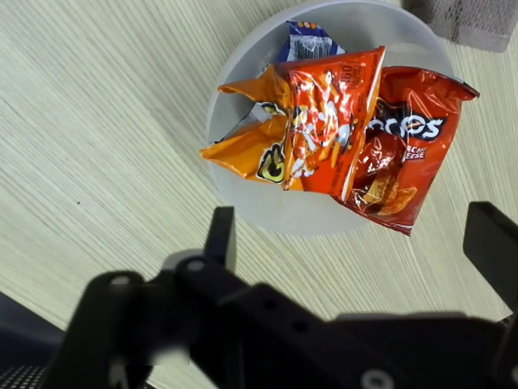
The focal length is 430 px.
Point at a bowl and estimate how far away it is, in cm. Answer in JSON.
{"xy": [367, 24], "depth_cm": 31.7}
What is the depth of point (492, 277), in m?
0.141
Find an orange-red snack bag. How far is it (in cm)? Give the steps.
Location: (411, 128)
Edge pixels: (364, 215), (435, 73)
Apparent size = sqrt((435 - 364)**2 + (215 - 73)**2) = 159 px
True size ~ 12.3 cm
Depth = focal length * true size / apparent size = 430 * 12.3 / 159 = 33.3 cm
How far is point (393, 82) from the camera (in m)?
0.313
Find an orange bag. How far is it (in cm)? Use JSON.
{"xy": [322, 90], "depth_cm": 26.8}
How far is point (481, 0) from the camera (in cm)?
38.8
